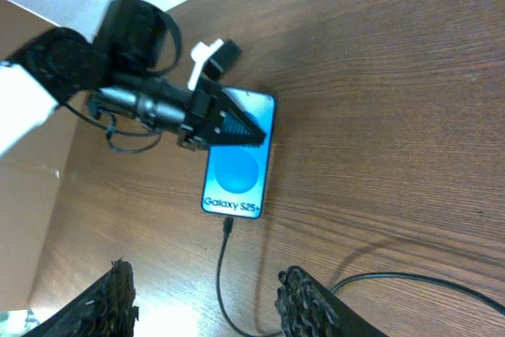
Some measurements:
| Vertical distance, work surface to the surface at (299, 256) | 0 millimetres. |
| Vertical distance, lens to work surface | 320 millimetres. |
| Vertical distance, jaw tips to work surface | 247 millimetres. |
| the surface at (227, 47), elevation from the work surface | 93 millimetres. |
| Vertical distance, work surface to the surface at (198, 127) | 111 millimetres. |
